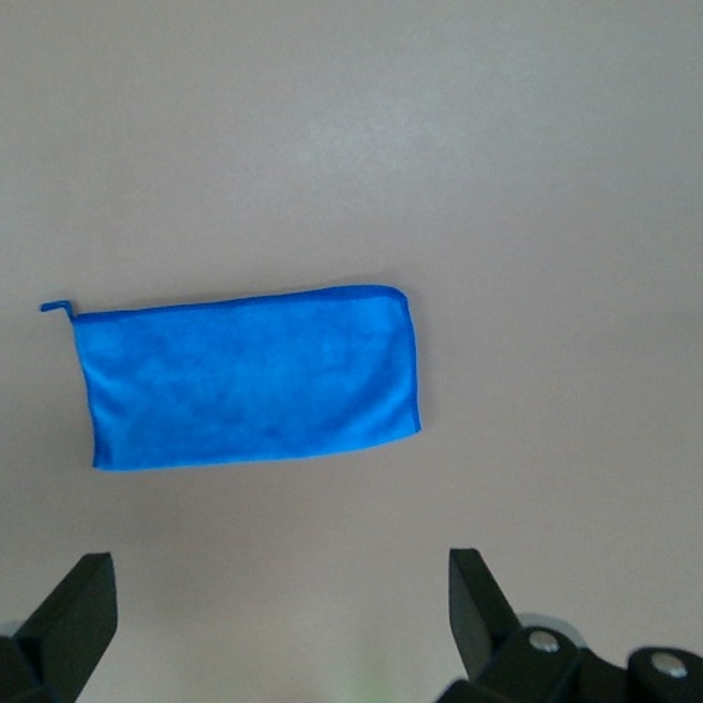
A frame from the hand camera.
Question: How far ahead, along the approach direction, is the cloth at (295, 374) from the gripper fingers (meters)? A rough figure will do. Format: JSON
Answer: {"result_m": 0.34}

